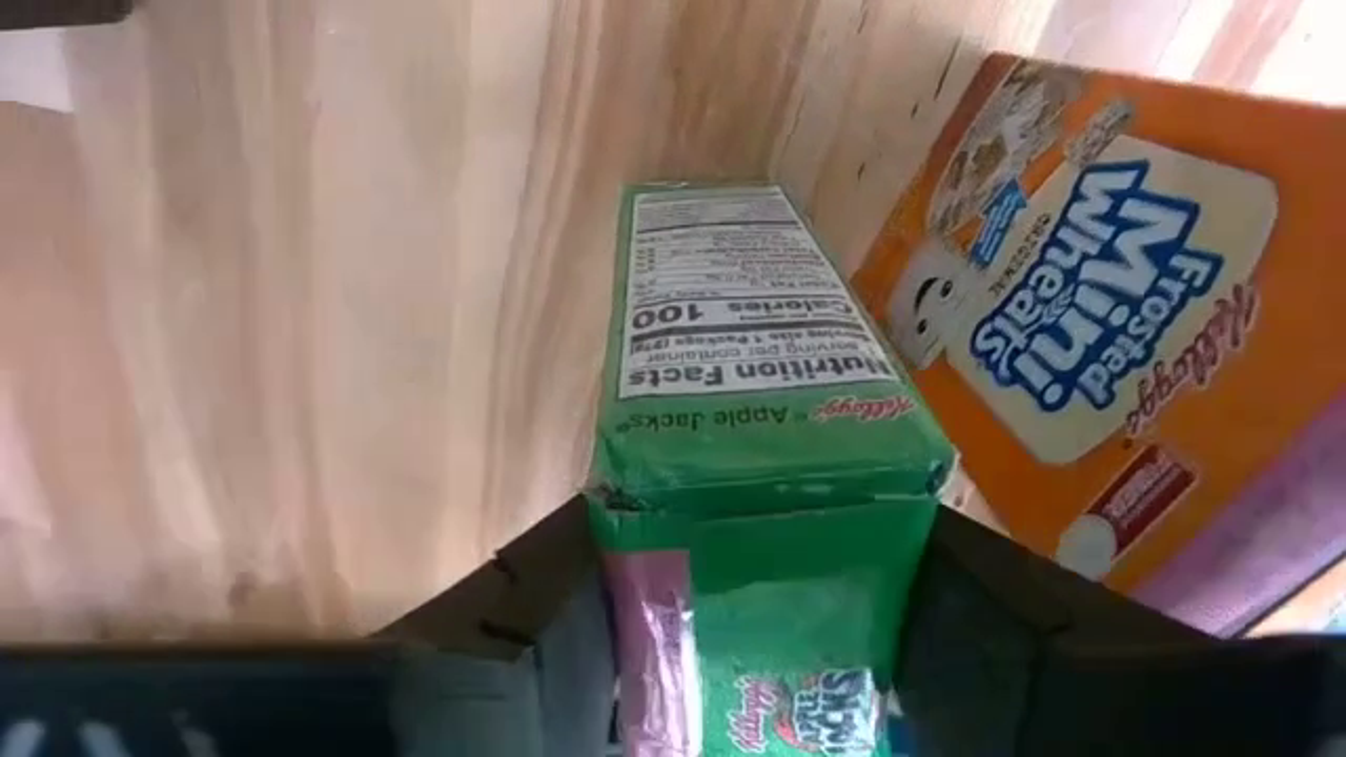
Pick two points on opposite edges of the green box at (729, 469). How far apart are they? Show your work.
Real size ≈ 3.8 cm
Edges: (594, 469), (949, 469)
Size in pixels = 949 - 594 = 355 px
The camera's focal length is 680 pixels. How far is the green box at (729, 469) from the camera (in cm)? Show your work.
Depth = focal length * real size / size in pixels = 680 * 3.8 / 355 = 7.3 cm
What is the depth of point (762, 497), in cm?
7.2
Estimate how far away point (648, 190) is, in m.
0.168
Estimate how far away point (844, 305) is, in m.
0.104
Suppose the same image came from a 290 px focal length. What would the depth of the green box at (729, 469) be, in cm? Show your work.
Depth = focal length * real size / size in pixels = 290 * 3.8 / 355 = 3.1 cm
